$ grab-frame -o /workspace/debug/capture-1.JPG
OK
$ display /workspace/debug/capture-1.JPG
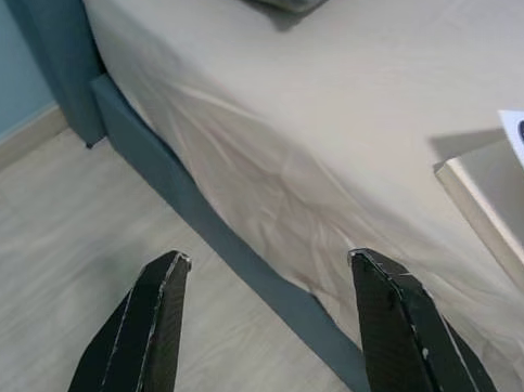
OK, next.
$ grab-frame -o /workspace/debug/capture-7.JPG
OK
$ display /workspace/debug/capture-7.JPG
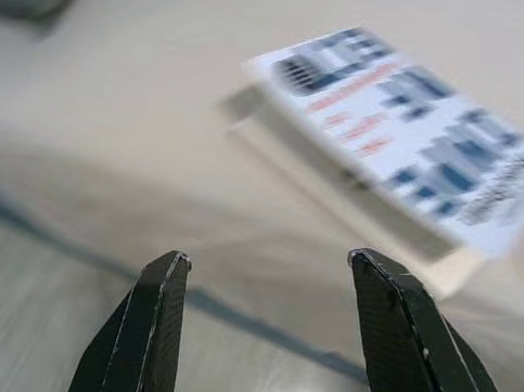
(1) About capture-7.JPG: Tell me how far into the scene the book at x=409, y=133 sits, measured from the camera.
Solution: 292 mm
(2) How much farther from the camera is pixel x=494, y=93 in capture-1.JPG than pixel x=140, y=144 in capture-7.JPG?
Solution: 89 mm
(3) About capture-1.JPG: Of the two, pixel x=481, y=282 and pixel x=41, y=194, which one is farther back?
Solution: pixel x=41, y=194
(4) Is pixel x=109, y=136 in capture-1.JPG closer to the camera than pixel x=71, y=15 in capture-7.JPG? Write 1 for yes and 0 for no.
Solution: 0
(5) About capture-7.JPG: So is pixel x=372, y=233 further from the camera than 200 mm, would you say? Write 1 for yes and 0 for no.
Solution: 1
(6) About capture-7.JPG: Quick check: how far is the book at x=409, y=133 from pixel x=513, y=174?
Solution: 73 mm
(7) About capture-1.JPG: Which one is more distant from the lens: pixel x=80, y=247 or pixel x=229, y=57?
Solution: pixel x=80, y=247
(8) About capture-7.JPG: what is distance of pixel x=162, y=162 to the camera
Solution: 370 mm
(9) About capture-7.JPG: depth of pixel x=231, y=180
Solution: 356 mm
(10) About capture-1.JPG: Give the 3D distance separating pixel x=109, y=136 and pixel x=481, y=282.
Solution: 739 mm
